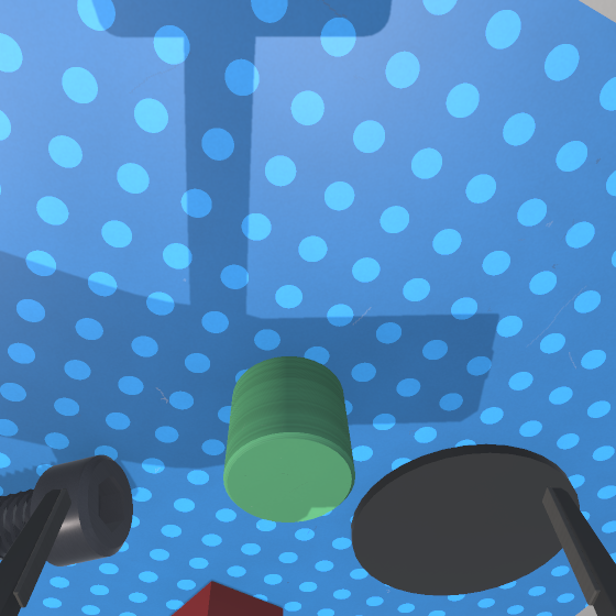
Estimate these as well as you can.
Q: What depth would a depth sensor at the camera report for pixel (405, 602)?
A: 23.7 centimeters
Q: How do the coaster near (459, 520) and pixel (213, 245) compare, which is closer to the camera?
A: pixel (213, 245)
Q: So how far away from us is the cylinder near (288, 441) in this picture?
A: 13.4 centimeters
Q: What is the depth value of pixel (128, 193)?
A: 13.3 centimeters
